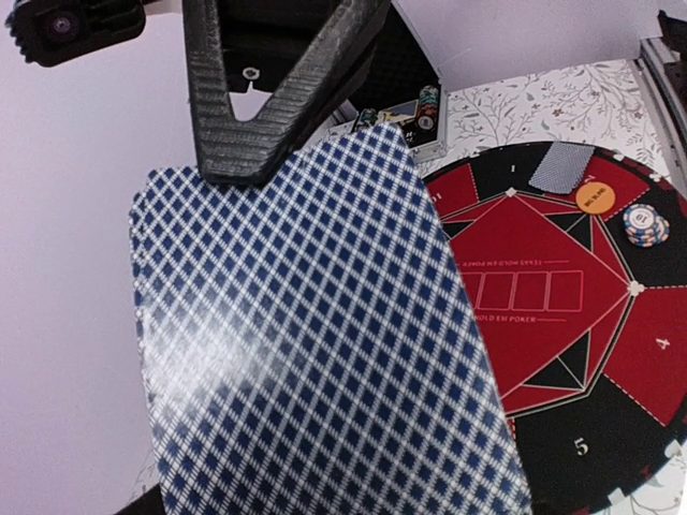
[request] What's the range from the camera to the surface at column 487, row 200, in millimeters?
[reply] Approx. 444 mm
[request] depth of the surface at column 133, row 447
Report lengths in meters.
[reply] Approx. 0.506 m
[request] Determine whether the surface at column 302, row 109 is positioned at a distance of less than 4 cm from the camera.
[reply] No
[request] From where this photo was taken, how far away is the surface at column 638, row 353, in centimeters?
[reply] Approx. 23.5 cm
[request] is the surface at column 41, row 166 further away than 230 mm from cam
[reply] Yes
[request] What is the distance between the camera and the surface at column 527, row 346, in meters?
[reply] Approx. 0.306 m
